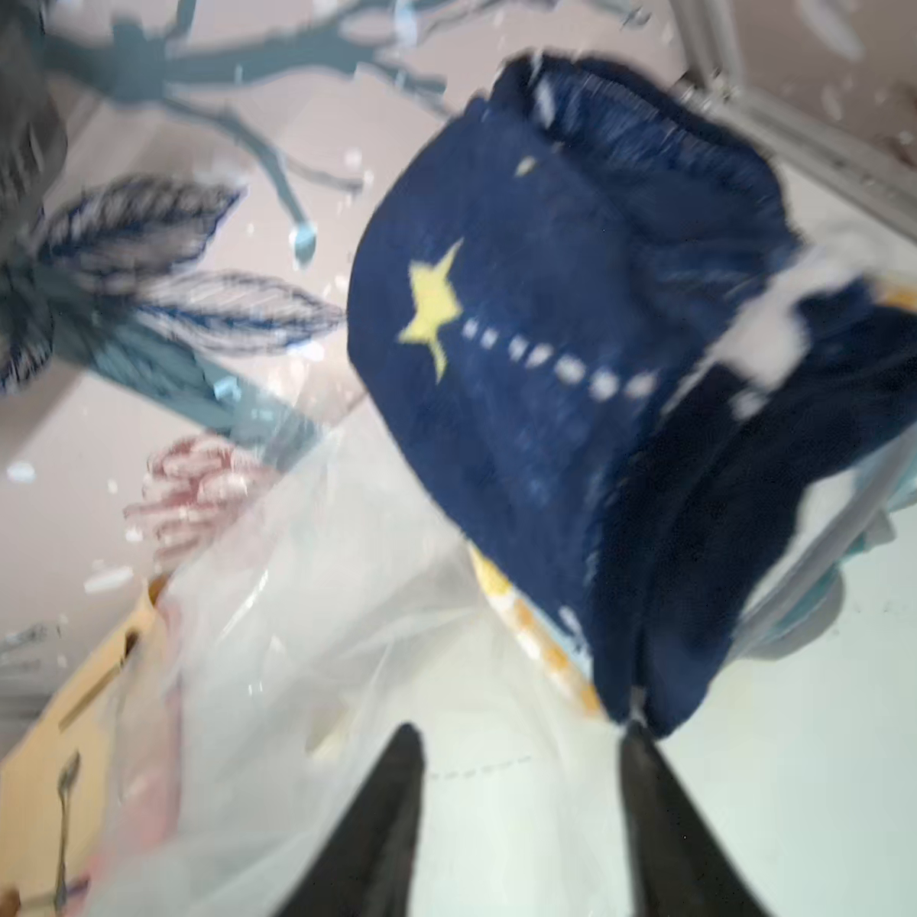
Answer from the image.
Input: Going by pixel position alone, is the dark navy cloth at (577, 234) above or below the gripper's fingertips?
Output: Above
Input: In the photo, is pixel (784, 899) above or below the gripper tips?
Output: Below
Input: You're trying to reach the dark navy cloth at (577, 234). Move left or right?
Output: Right
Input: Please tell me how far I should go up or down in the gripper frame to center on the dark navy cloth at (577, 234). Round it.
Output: Up by 0.07 m
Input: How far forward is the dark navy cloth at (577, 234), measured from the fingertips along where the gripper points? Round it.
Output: Approx. 0.18 m
